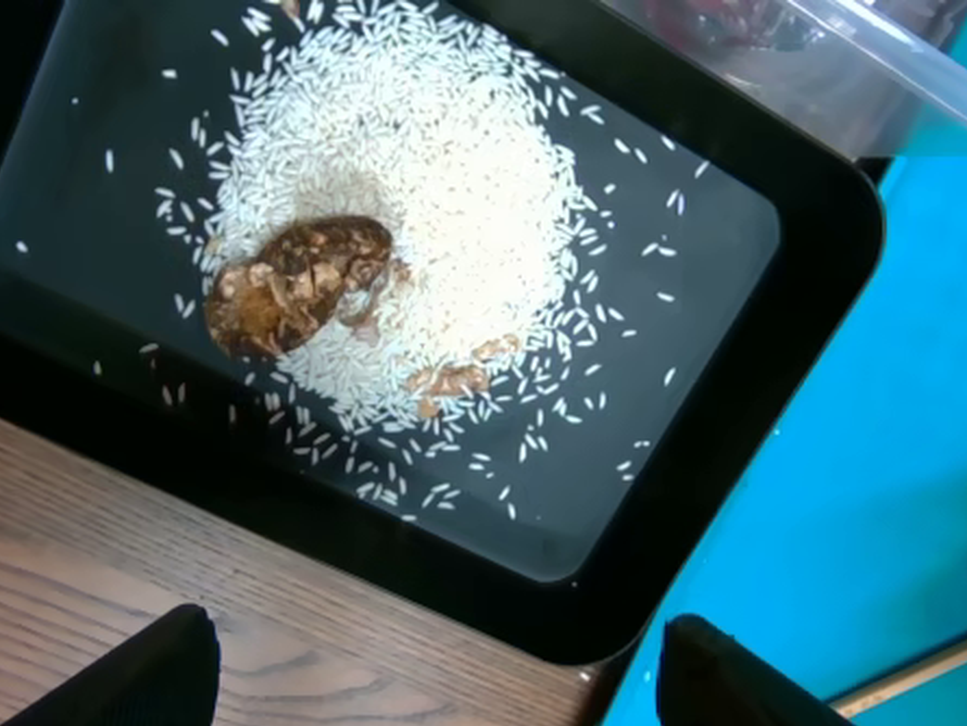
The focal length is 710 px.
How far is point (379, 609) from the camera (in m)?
0.28
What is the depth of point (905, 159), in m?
0.24
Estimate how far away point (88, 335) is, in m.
0.24
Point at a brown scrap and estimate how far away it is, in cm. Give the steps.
Location: (296, 283)
Edges: (212, 338), (385, 227)
Size in pixels = √((385 − 212)² + (338 − 227)²) = 206 px
Actual size ≈ 6.7 cm
Distance from the camera = focal length × actual size / size in pixels = 710 × 6.7 / 206 = 23.1 cm
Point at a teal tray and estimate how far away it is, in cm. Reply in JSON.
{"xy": [961, 392], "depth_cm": 27.0}
